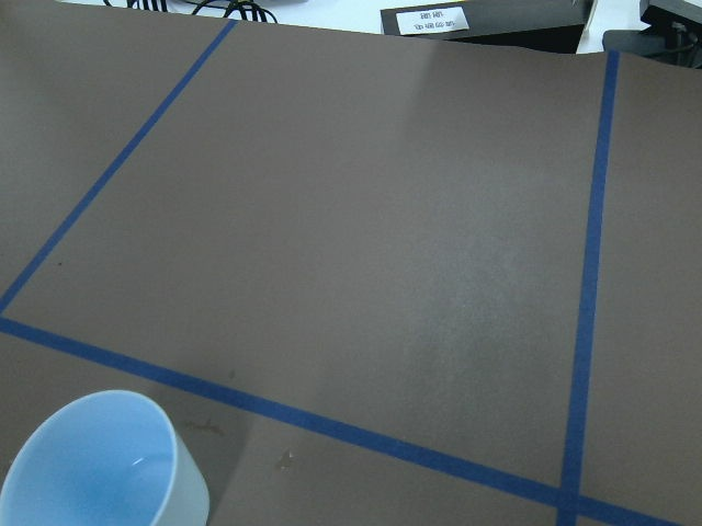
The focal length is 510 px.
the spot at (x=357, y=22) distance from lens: 70.0 centimeters
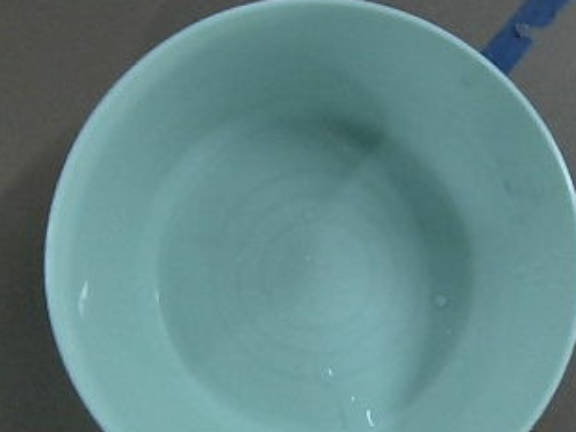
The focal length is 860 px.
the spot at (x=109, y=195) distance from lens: 21.0 centimeters
